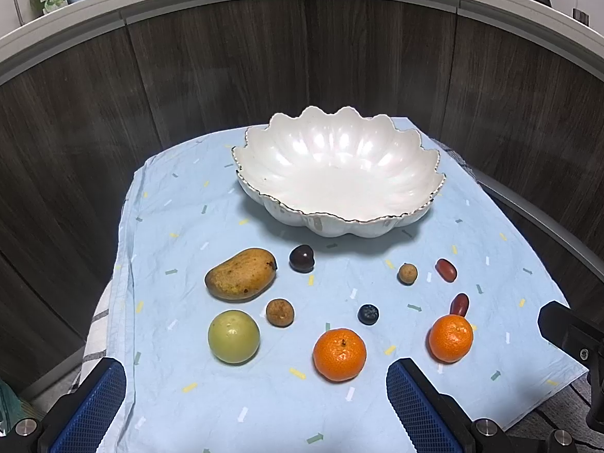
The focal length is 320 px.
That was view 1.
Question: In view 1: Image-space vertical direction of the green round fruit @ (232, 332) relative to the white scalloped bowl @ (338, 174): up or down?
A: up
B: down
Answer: B

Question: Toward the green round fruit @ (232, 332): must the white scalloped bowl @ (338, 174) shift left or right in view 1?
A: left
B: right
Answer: A

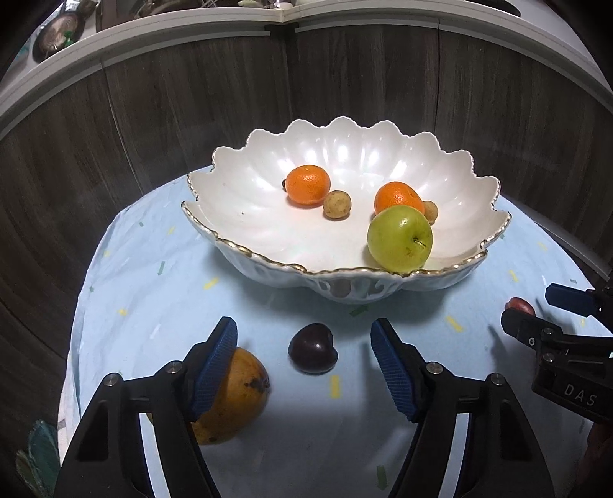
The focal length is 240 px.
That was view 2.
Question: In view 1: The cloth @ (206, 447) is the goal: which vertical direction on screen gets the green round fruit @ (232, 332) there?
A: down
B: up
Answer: A

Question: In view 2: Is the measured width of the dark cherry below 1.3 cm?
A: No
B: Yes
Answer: A

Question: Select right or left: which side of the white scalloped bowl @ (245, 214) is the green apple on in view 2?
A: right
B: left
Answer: A

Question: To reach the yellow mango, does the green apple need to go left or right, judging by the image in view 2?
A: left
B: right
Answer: A

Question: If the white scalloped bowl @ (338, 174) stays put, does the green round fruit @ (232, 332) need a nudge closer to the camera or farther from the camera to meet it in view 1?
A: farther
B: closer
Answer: A

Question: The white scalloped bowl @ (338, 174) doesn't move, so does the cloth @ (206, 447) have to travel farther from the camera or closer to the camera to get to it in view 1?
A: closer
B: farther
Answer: B

